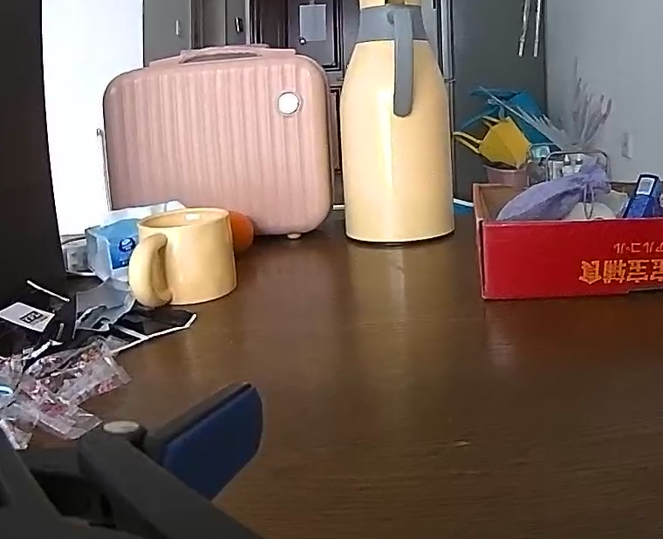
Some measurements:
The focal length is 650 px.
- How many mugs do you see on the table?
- One
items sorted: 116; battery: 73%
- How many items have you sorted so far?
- 116 items
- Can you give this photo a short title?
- Cluttered brown tabletop
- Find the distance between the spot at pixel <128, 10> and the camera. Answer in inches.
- 110.3 inches
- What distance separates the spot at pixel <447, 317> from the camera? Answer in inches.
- 21.0 inches
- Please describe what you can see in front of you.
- A shiny brown table holds a pink ribbed case, a pale yellow jug with a grey handle, a yellow mug and a red box with items in it. Crumpled clear and dark wrappers lie on the left, and part of a dark gripper with a blue pad shows at the bottom. Behind the table are a pale wall and some dark doors or cabinets.
